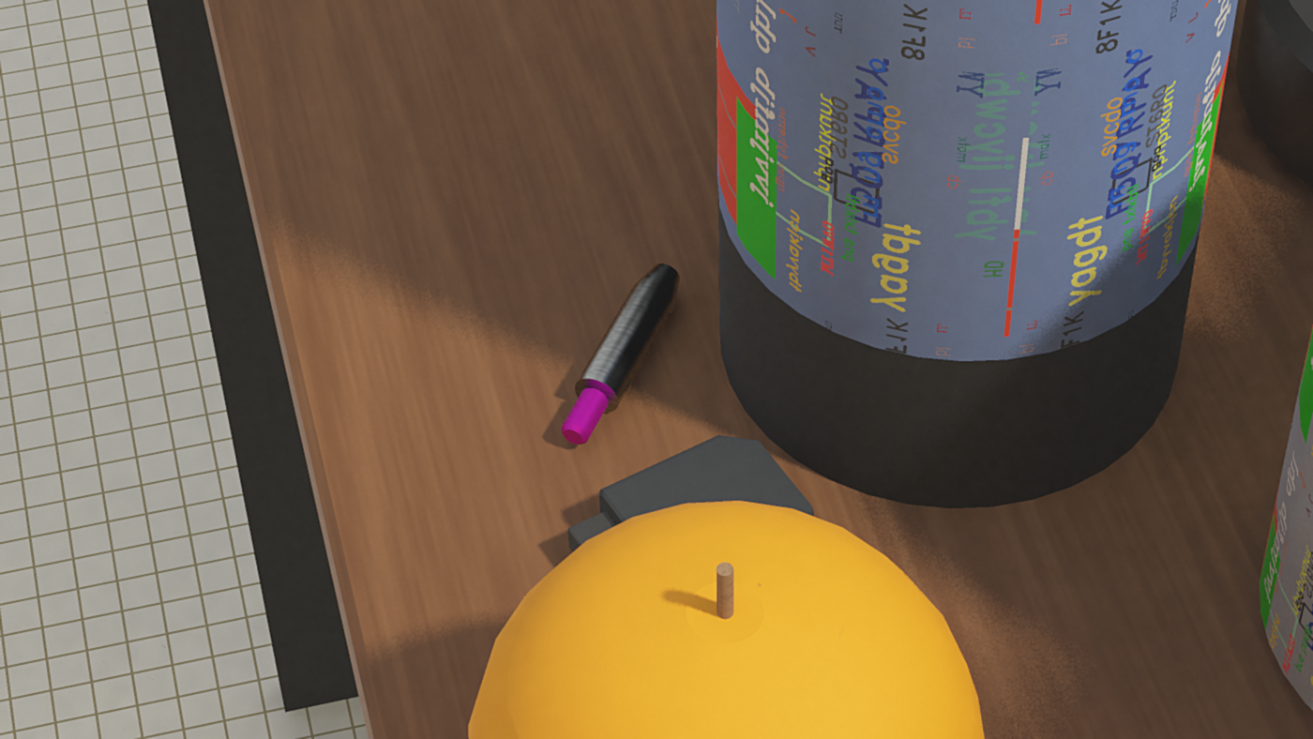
* **Euclidean the plug at (622, 351)–the surface at (607, 143) (metres):** 0.07
* **camera depth of the plug at (622, 351) (metres):** 0.56
* **the surface at (434, 577) to the surface at (633, 626) dist (metres):** 0.11
* **the surface at (1167, 277) distance from viewpoint (metres):** 0.52
* **lens-to-surface at (607, 143) distance (metres):** 0.61
* **sensor-to-surface at (636, 211) distance (metres):** 0.59
* **closer to camera (the surface at (1239, 71) vs the surface at (633, 626)):** surface at (633, 626)
